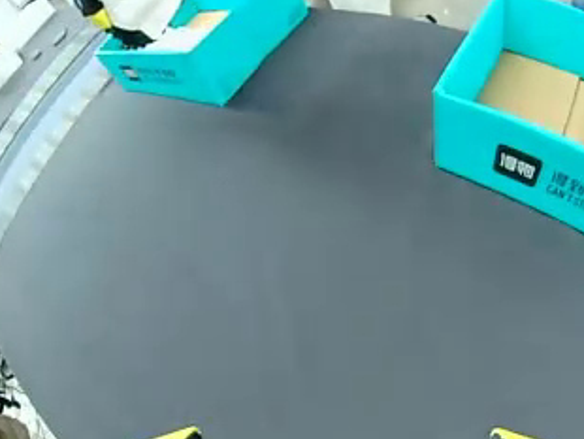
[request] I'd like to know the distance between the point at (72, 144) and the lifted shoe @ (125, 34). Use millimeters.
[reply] 479 mm.
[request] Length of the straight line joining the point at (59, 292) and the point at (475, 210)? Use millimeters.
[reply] 721 mm.
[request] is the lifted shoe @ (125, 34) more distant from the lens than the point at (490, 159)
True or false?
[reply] True.
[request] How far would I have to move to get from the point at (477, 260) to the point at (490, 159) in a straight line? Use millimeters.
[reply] 125 mm.
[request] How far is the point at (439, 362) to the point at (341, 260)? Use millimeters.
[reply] 175 mm.
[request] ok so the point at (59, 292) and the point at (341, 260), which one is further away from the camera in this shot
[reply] The point at (59, 292).
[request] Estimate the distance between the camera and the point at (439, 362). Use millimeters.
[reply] 396 mm.
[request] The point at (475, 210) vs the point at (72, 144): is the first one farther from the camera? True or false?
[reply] False.
